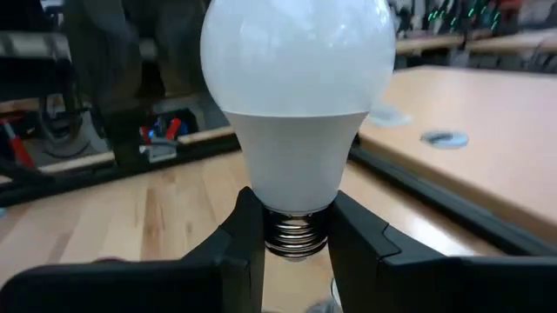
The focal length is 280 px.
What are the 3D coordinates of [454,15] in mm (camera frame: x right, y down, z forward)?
(1771, -1398, 2800)

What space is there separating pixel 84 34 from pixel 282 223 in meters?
0.168

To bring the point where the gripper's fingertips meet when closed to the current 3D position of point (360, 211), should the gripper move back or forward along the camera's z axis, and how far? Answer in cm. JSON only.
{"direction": "back", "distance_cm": 2.3}

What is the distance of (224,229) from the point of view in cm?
7.3

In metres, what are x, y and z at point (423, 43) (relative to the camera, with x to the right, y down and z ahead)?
(1.253, -0.963, 2.413)

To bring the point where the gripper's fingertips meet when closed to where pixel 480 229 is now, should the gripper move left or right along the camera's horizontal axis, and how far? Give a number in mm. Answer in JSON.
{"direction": "right", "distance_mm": 197}

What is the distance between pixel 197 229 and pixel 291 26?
0.334m

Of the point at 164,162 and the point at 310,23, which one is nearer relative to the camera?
the point at 310,23

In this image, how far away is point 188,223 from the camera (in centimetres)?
36.8

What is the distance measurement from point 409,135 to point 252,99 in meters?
0.539

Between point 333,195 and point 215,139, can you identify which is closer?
point 333,195

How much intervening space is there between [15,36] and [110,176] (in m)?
0.387

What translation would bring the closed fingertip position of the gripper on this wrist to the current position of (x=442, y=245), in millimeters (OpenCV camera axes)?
(157, 73, 176)

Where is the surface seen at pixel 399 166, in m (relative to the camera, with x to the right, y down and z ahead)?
(0.205, 0.019, 0.472)

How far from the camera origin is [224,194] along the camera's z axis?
0.430 m

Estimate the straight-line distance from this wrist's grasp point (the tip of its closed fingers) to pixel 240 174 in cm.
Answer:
38.6

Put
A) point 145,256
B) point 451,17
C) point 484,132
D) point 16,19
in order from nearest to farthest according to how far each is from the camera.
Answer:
point 16,19, point 145,256, point 484,132, point 451,17

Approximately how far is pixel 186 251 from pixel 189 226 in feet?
0.158

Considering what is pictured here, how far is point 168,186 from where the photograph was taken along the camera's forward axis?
0.472 m

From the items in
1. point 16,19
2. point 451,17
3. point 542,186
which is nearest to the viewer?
point 16,19

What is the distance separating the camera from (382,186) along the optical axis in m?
0.401

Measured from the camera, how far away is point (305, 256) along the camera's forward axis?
0.097 metres

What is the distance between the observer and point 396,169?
0.411 meters

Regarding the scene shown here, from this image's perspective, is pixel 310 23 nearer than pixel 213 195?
Yes

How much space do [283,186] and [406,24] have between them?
11.892 ft

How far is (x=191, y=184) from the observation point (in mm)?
469

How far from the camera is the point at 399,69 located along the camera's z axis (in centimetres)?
248.6
